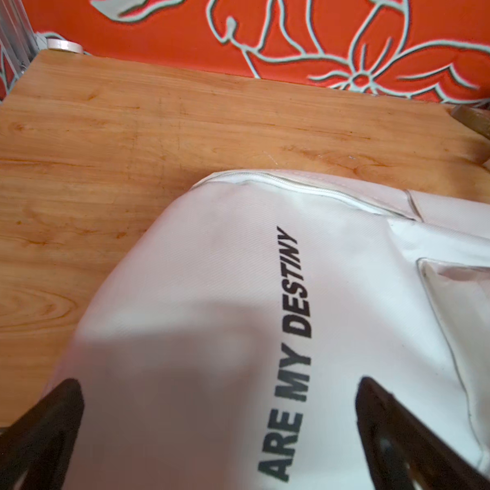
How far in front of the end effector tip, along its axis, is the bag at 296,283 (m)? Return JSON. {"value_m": 0.080}
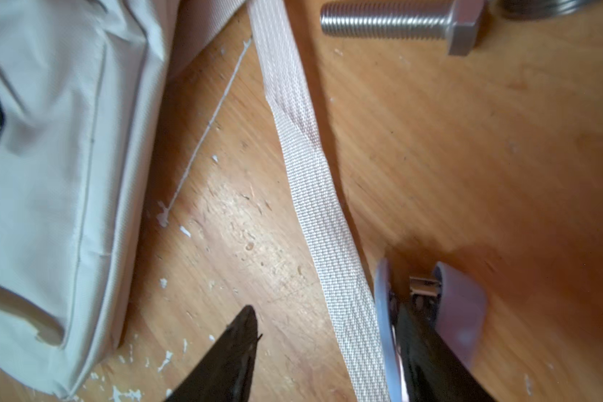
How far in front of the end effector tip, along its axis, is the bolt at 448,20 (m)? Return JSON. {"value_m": 0.042}
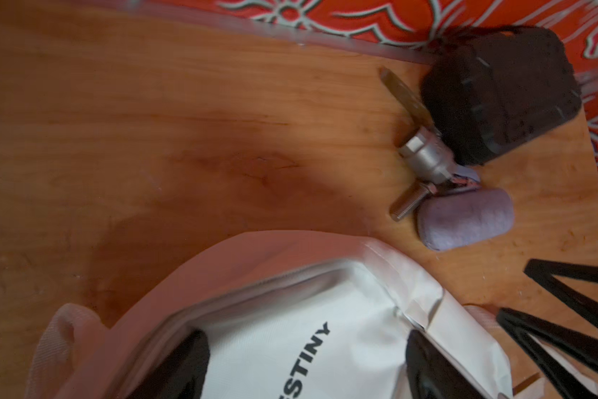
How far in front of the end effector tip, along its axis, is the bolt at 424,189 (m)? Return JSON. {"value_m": 0.214}
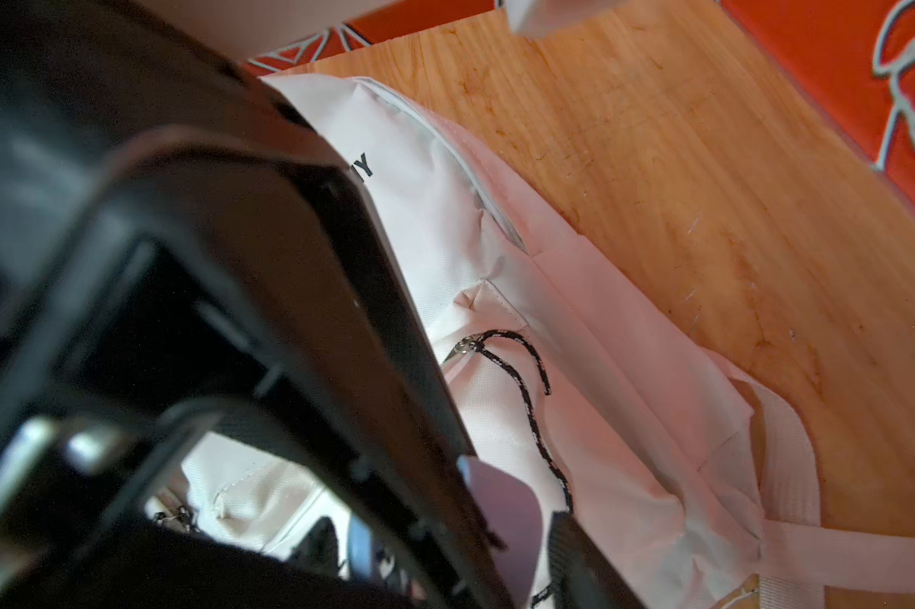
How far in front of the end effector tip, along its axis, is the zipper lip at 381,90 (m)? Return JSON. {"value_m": 0.257}
